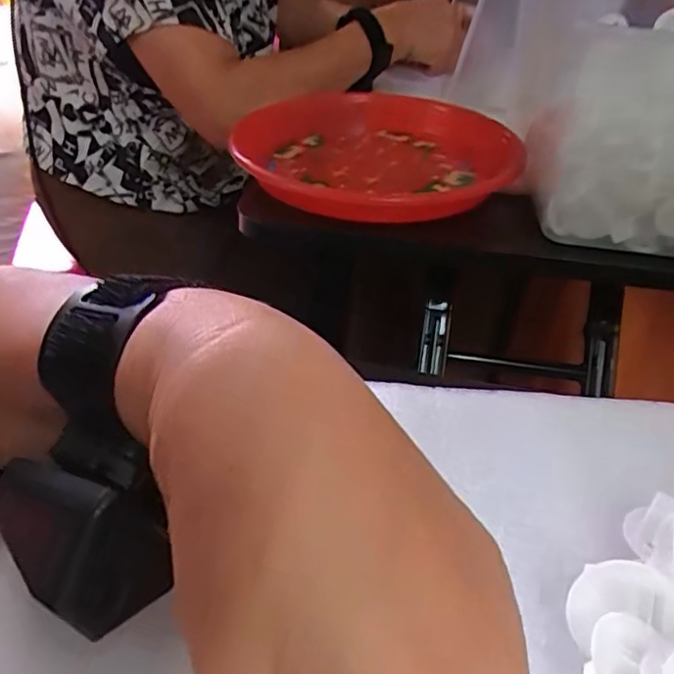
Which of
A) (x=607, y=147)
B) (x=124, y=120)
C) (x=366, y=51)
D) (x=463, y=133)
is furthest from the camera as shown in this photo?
(x=124, y=120)

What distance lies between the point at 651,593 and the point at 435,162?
41.6 centimetres

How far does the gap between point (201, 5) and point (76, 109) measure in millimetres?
234

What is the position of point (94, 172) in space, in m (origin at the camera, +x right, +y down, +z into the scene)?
(-0.297, -0.201, 0.742)

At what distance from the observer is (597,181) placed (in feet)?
1.328

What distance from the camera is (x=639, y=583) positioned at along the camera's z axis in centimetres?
18.2

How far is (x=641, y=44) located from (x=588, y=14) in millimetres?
315

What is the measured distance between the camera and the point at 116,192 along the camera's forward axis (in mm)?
751

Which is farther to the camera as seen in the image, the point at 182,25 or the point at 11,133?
the point at 11,133

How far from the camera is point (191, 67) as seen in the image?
0.575m

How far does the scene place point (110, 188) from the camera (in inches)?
29.50

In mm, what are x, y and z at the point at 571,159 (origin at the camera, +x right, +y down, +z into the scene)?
(157, -119, 402)

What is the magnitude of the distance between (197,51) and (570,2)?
0.367 metres

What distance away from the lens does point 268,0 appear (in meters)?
0.822

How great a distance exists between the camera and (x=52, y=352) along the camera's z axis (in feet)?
0.556

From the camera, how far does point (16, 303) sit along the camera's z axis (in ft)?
0.698

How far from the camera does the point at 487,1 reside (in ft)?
2.050

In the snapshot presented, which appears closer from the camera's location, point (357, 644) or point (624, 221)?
point (357, 644)

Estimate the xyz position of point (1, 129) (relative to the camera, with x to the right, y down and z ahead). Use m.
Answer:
(-0.681, -0.421, 1.227)

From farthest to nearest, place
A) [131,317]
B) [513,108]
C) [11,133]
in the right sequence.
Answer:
[11,133]
[513,108]
[131,317]

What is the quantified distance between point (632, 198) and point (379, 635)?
0.379m

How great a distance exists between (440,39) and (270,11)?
30.0cm
